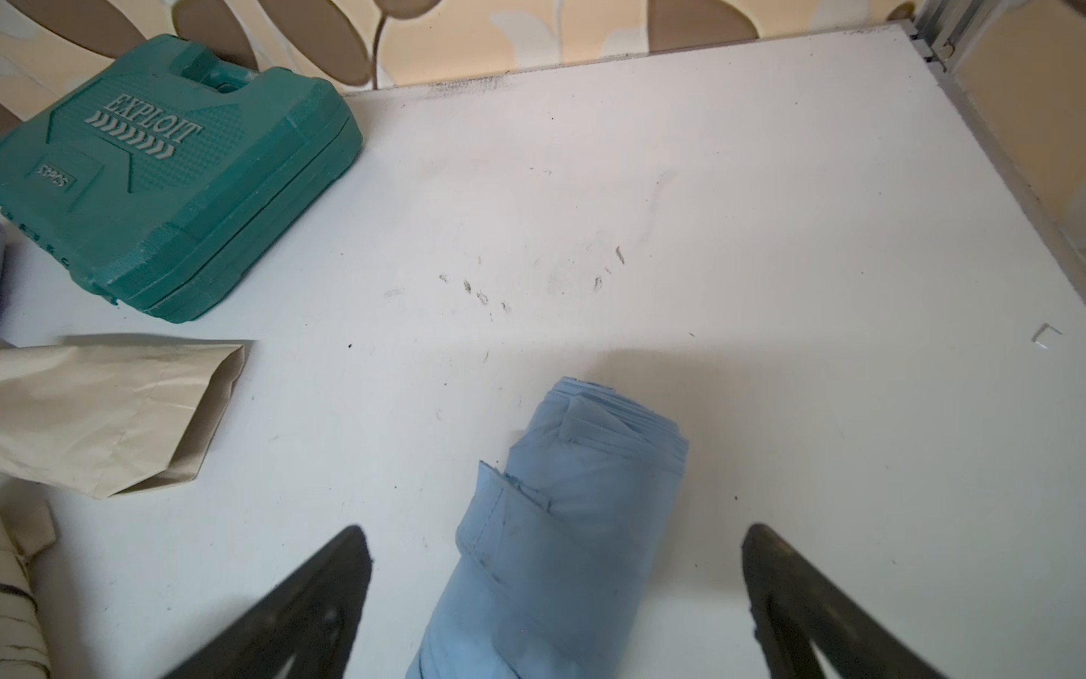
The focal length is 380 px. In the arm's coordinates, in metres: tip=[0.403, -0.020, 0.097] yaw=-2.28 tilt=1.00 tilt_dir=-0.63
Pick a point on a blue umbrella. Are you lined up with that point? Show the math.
Blue umbrella: pixel (576, 500)
Spot straight below the gripper: (569, 555)
Error right in the image ≈ 0.003 m
Error up in the image ≈ 0.017 m
Image right, in the arm's axes = (cos(yaw), sin(yaw)) = (cos(-2.28), sin(-2.28)) = (-0.651, -0.759)
Image up, in the arm's axes = (-sin(yaw), cos(yaw)) = (0.759, -0.651)
Move = error right × image right + error up × image up = 0.003 × (-0.651, -0.759) + 0.017 × (0.759, -0.651) = (0.011, -0.013) m
Goal = tip + move = (0.403, -0.020) + (0.011, -0.013) = (0.414, -0.033) m
Distance to move = √(0.011² + (-0.013)²) = 0.017 m
Lined up (within 0.02 m)? 0.017 < 0.02, so yes
